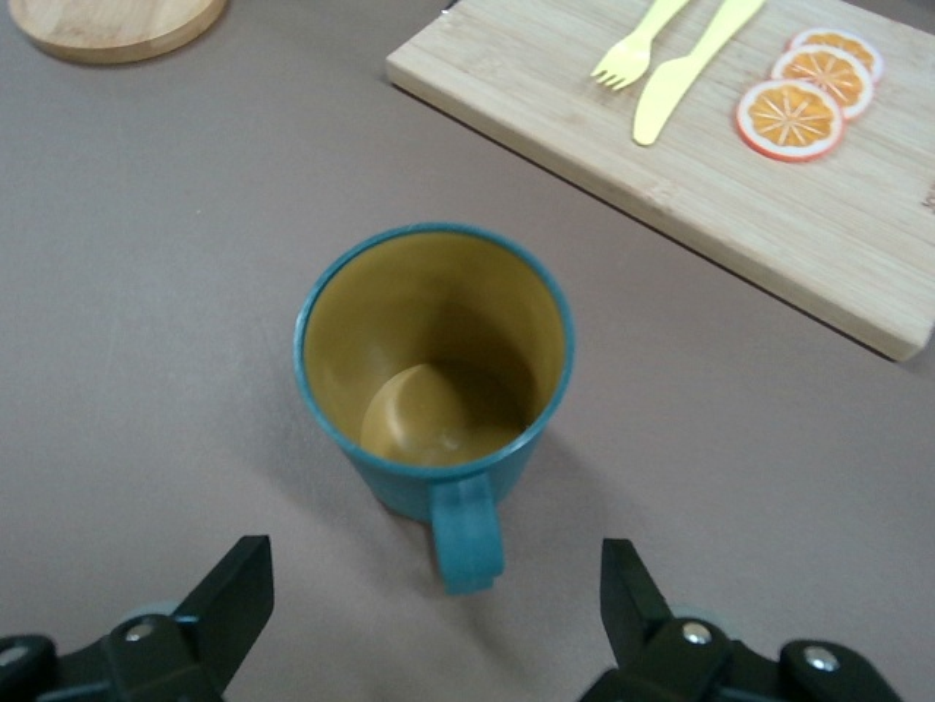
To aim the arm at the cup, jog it 7 mm to the left and 57 mm up.
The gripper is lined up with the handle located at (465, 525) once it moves 9 mm to the right and 18 mm up.
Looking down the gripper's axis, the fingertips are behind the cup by 95 mm.
